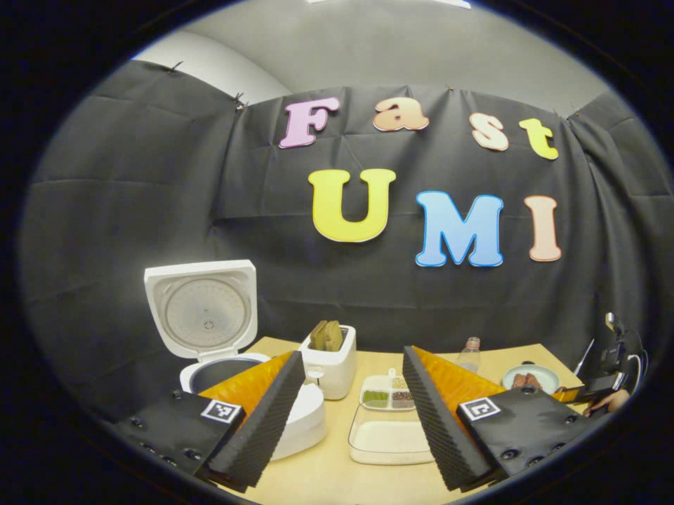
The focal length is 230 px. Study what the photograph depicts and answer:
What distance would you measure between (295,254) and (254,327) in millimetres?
488

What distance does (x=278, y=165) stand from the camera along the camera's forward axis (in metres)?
0.997

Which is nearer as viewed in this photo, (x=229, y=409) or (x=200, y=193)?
(x=229, y=409)

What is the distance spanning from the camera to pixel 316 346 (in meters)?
0.604

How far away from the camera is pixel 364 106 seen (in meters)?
0.895

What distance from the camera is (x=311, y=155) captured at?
3.152 ft

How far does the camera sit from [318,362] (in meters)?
0.518

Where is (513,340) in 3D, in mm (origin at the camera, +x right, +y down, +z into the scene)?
(833, 474, 739)

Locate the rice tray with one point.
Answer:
(387,442)

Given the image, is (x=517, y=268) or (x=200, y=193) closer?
(x=517, y=268)

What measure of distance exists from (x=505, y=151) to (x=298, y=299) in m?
1.258

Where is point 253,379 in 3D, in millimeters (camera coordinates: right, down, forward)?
(-48, 79, 100)

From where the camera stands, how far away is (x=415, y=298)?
2.857 ft

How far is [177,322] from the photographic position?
400 mm

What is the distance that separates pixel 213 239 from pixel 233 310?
70.4 cm

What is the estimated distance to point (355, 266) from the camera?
931mm

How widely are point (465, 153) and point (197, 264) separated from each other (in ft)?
3.526

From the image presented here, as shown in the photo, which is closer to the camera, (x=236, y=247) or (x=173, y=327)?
(x=173, y=327)
